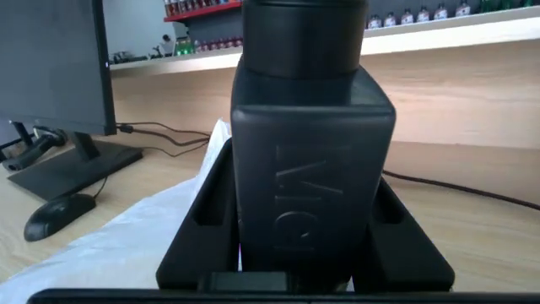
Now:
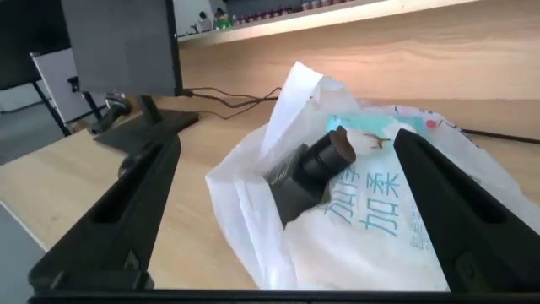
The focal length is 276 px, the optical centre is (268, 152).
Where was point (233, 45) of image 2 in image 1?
[182, 76]
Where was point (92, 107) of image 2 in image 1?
[21, 134]
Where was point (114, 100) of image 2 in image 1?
[44, 130]
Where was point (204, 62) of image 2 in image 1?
[152, 92]
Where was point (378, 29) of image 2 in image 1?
hidden
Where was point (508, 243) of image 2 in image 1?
on the gripper
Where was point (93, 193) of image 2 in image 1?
out of view
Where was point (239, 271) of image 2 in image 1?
out of view
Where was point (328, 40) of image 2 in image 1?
hidden
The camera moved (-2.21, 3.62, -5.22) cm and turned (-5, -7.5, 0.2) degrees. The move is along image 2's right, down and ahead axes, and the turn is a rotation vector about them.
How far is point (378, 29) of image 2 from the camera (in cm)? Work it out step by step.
In image 1: hidden, so can't triangulate
Estimated depth ≈ 47.0 cm
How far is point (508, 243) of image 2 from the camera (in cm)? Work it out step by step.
In image 1: it moves with the camera, so can't triangulate
Estimated depth ≈ 6.9 cm
